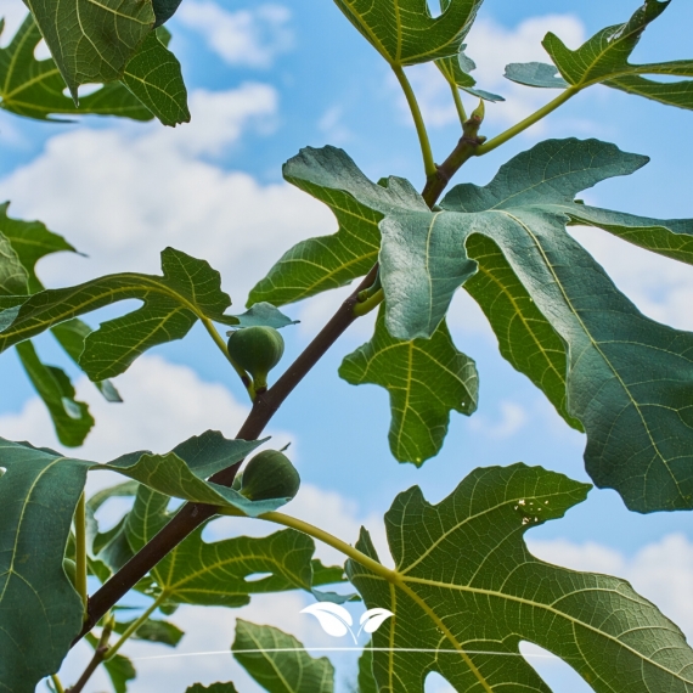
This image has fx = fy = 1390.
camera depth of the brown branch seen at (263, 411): 77.2 cm
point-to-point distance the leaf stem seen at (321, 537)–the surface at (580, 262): 20.7 cm
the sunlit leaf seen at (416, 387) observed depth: 95.9 cm
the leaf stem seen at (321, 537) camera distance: 76.4 cm
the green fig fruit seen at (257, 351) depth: 77.6 cm
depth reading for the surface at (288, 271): 94.4 cm
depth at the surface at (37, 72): 116.8 cm
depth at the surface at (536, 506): 75.5 cm
